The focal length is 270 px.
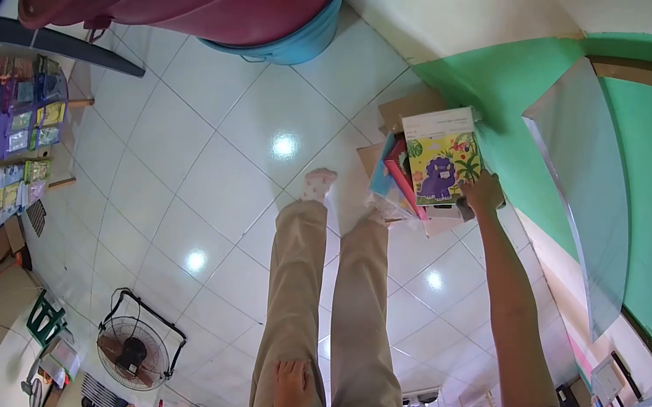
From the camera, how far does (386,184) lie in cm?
60.0

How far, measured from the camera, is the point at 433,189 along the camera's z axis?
0.563 m

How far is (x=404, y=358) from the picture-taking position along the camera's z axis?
1244 mm

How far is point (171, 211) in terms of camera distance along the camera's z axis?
36.21 inches

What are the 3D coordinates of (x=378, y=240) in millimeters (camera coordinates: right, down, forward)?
(169, 121, 852)

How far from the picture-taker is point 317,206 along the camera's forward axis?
0.836 metres

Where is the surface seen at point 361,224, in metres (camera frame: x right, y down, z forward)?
(0.118, 0.069, 0.875)

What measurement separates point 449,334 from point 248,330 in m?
1.034

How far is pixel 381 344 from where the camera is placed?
20.46 inches

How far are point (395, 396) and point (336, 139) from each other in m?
0.709

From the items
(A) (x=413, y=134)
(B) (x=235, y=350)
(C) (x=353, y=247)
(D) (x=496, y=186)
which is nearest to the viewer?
(D) (x=496, y=186)

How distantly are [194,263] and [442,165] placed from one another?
998 millimetres

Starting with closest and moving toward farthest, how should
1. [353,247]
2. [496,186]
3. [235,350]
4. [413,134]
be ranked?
[496,186], [413,134], [353,247], [235,350]

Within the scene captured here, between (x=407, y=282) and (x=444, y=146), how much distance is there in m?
0.682

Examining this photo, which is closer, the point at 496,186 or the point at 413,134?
the point at 496,186

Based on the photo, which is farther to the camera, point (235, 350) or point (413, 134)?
point (235, 350)

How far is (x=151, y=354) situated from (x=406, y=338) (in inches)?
56.12

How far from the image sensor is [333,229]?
904 millimetres

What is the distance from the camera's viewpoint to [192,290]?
3.527 ft

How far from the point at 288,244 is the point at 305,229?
6.7 centimetres

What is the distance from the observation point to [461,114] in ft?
1.559

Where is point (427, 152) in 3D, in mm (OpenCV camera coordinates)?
(219, -113, 547)

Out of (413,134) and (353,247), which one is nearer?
(413,134)
